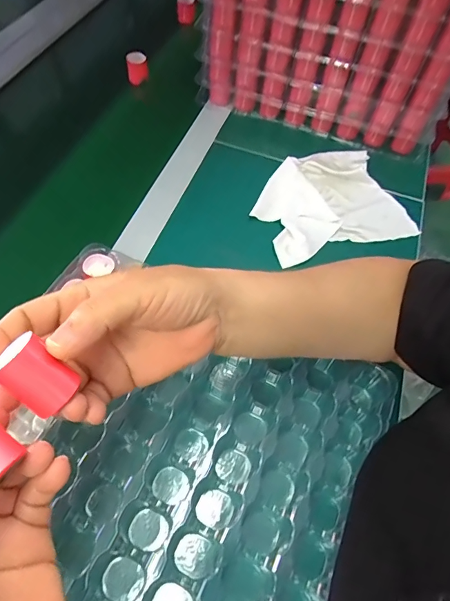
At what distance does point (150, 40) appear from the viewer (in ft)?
4.596

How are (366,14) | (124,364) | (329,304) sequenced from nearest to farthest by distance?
1. (124,364)
2. (329,304)
3. (366,14)

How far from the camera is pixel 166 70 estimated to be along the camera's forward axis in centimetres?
62.2

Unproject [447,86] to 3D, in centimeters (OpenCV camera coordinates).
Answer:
(26.7, -25.7, 51.6)

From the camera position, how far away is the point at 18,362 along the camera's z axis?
214 millimetres

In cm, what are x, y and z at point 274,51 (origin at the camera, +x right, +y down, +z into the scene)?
(6.1, -30.9, 53.4)

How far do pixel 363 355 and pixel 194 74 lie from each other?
1.490ft

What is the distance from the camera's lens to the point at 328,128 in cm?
60.3

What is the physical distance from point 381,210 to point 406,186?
0.065m

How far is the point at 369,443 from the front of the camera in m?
0.361

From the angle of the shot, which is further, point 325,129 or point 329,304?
point 325,129

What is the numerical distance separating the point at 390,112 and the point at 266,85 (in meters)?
0.167

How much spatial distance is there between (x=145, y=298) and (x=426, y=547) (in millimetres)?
202

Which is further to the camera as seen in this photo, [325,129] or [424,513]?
[325,129]

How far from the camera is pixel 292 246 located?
50.6cm

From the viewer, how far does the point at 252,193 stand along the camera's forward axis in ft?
1.853

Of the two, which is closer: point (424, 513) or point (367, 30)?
point (424, 513)

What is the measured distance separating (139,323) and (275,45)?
1.449 ft

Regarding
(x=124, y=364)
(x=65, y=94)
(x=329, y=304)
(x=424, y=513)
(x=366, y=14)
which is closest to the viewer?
(x=424, y=513)

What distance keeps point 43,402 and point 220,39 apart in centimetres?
51.4

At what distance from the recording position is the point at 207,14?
53.5cm

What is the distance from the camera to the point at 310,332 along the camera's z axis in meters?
0.342

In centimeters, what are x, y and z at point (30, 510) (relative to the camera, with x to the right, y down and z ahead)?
(-10.3, 11.2, 22.8)
